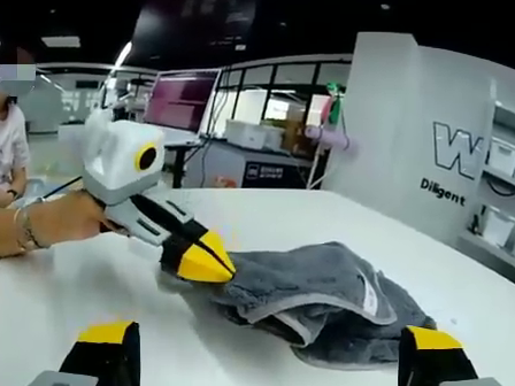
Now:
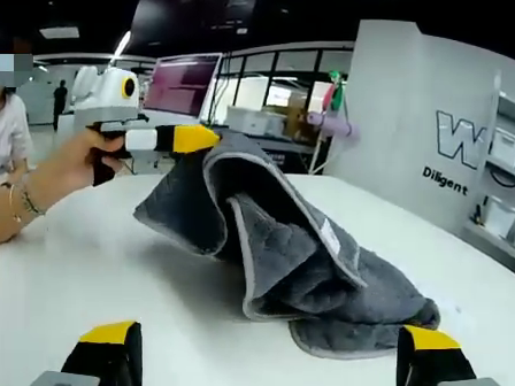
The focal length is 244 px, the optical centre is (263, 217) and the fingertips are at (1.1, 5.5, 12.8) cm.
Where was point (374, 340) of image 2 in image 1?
[369, 354]
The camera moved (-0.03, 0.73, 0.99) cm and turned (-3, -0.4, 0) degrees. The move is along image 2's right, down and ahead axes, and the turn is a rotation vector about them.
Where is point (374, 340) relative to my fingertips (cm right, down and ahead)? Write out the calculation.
In image 1: (369, 354)
Lens distortion: too large to triangulate
Estimated depth ≈ 21.7 cm
Right of the camera ≈ 11.8 cm
Down from the camera ≈ 13.1 cm
From the fingertips = (right, down, depth) - fingertips = (11.8, 13.1, 21.7) - (1.1, 5.5, 12.8) = (10.7, 7.6, 8.9) cm
Between the fingers? no
